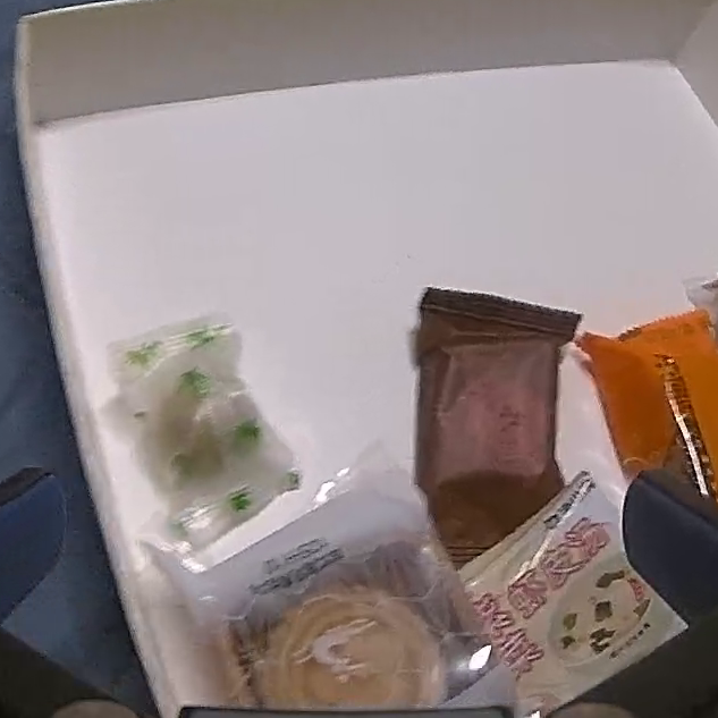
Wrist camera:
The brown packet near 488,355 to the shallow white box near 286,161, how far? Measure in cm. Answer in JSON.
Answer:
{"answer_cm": 10.5}
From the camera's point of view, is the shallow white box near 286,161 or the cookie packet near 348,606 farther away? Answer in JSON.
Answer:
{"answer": "shallow white box"}
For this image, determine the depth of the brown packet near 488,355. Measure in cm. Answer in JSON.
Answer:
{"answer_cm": 26.9}
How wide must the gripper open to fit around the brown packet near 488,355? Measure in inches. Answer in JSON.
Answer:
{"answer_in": 1.7}
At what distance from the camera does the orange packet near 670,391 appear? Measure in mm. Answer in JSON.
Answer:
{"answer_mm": 265}
